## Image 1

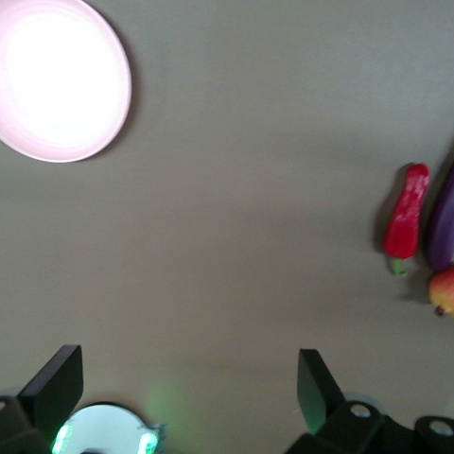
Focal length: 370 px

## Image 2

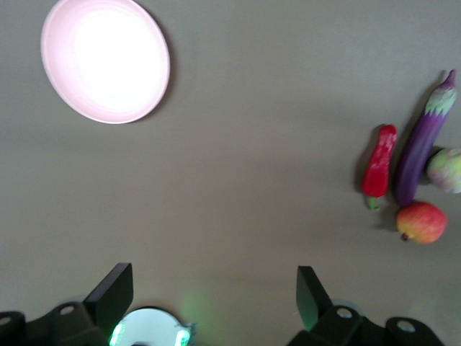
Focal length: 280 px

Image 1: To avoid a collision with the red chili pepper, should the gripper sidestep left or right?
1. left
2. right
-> 1
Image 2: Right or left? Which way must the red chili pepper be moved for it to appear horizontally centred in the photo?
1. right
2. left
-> 2
